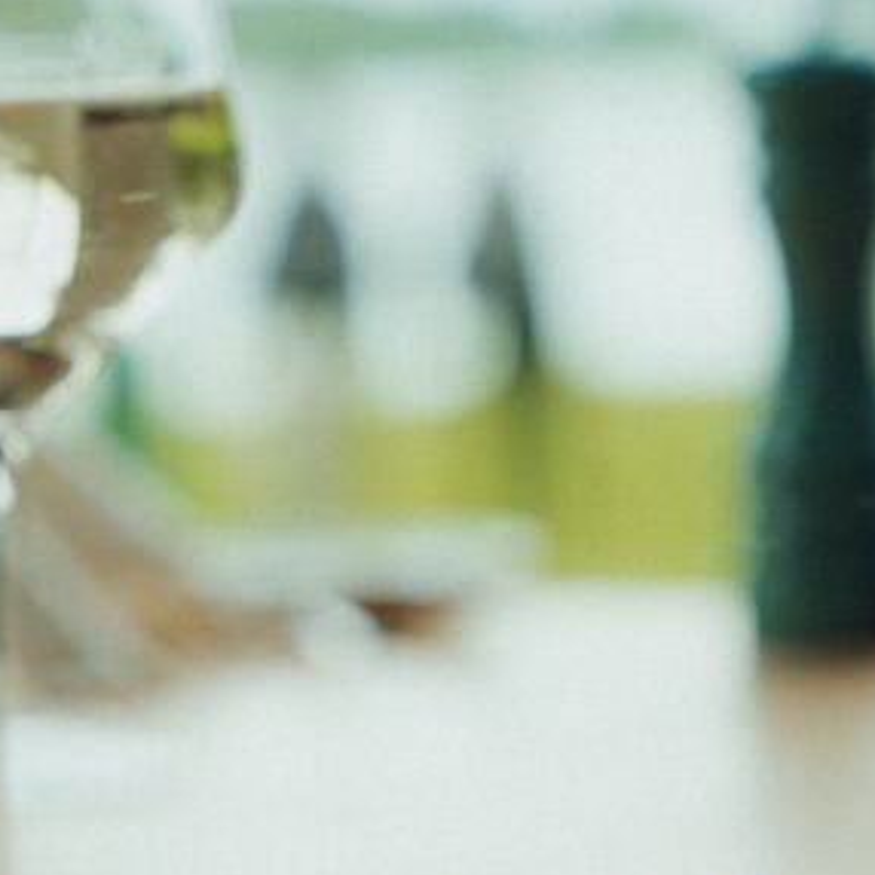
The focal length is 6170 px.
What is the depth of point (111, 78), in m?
1.011
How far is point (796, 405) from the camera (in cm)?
162.1
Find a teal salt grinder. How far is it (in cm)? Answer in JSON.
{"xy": [824, 368], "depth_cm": 161.8}
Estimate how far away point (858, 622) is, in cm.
163.9
